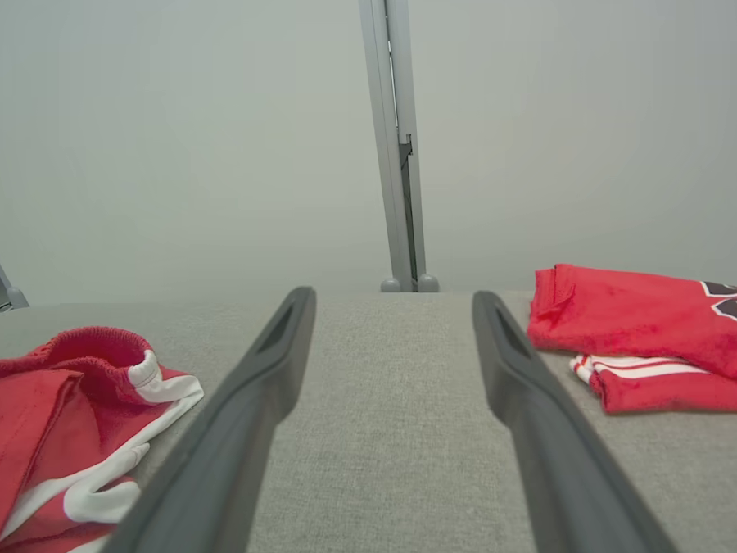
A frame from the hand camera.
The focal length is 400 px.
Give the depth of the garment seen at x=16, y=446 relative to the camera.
About 218mm
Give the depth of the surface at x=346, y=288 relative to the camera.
About 775mm
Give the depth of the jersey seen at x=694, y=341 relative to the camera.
About 261mm
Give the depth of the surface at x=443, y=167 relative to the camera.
About 647mm
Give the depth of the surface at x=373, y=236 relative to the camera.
About 716mm
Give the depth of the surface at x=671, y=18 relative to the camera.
About 488mm
